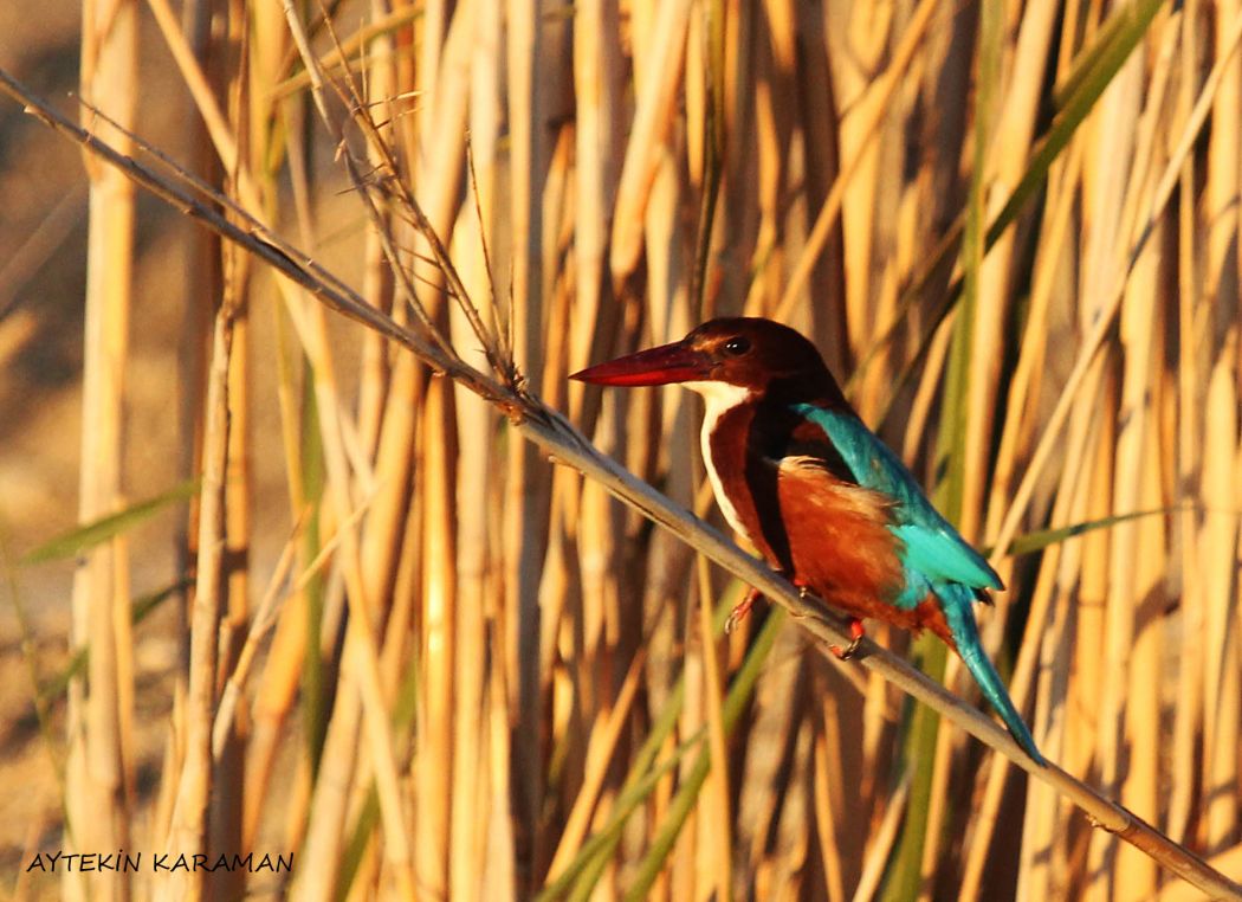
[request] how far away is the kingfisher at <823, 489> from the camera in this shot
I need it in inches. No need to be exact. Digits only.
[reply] 37
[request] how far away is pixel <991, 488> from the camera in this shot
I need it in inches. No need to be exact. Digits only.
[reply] 39
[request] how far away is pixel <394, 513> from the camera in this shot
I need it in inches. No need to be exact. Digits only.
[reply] 36
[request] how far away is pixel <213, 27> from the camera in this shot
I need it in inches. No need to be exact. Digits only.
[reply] 36
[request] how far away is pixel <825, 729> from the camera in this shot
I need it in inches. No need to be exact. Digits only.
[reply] 39
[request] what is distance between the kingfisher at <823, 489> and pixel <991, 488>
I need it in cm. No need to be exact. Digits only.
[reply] 8
